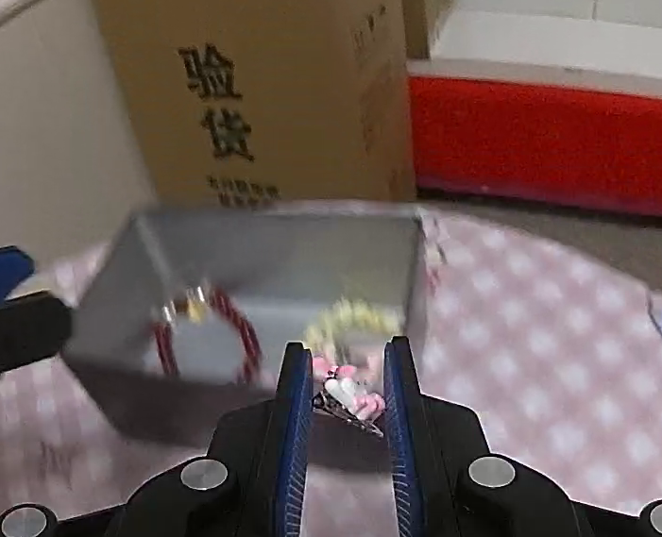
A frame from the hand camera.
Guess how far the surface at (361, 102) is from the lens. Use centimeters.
90.8
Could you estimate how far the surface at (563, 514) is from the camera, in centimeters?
7.0
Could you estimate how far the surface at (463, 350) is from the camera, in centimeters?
28.0
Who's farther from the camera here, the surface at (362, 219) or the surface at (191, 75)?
surface at (191, 75)
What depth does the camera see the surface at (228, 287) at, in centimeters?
31.7
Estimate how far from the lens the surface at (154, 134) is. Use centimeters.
105.4
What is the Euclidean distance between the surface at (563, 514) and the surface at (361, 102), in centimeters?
88.9
